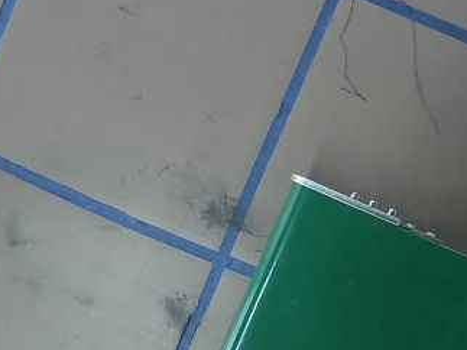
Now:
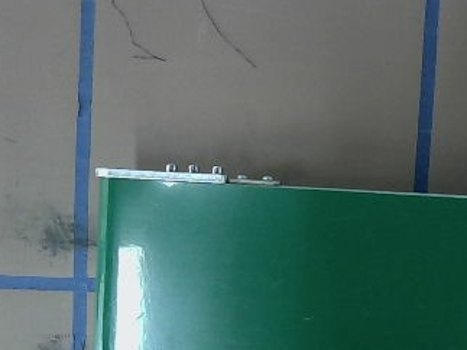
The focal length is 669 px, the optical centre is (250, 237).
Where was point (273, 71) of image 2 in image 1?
[452, 143]
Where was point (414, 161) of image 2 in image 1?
out of view
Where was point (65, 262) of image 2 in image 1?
[216, 236]
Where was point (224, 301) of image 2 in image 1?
[360, 323]
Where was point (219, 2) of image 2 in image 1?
[429, 69]
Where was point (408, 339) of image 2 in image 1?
out of view
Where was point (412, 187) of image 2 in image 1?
out of view
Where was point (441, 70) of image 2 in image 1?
out of view
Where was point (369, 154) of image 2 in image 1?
out of view
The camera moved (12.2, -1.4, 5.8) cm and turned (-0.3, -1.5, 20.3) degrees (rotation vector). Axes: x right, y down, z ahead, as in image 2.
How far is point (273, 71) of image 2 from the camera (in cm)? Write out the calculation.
Same point in image 1: (452, 143)
Lens distortion: small
Without the rotation = (452, 143) rotated by (0.3, 1.5, -20.3) degrees = (425, 71)
Disparity in x = 425 - 273 = 152 px
Pixels from centre = 425 - 250 = 175 px
Depth = (focal length × move right - pixels from centre × move ahead) / disparity = (669 × 12.2 - 175 × 5.8) / 152 = (8161.8 - 1015) / 152 = 7146.8 / 152 = 47.0 cm
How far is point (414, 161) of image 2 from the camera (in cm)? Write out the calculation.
Same point in image 1: out of view, so can't triangulate
Depth ≈ 47.3 cm
